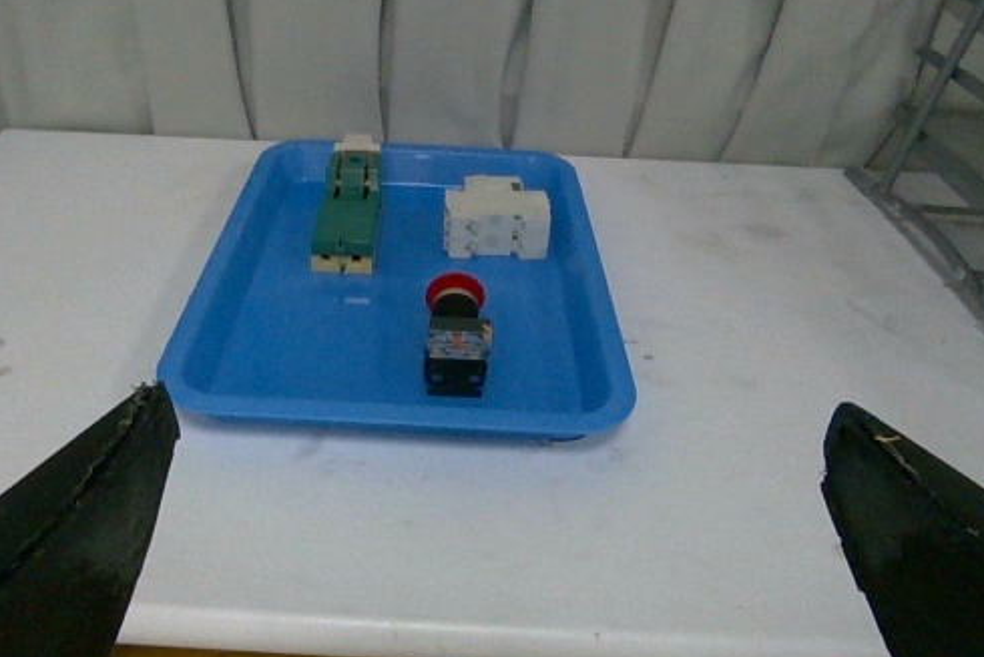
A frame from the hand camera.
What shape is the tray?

It is roughly rectangular with rounded corners.

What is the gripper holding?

The gripper isn't holding anything.

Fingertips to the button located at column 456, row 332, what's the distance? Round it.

approximately 0.38m

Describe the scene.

A blue tray sits on a white, slightly smudged table, holding a green and cream electrical-looking part, a white block-like device and a black device with a red button. Two dark gripper fingers reach in from the lower left and right. Behind the table hangs a pale pleated curtain, with a grey metal frame at the right.

